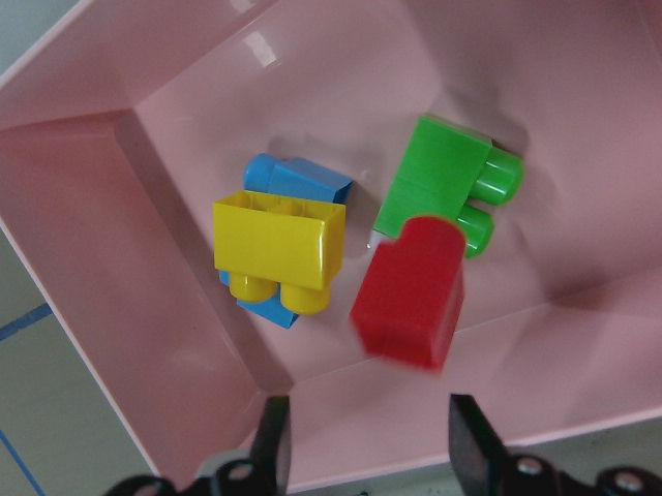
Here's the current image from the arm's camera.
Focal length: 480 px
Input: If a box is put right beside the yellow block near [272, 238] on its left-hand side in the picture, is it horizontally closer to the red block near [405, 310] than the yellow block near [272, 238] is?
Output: no
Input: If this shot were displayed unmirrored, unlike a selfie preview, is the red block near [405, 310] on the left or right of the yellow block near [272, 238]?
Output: right
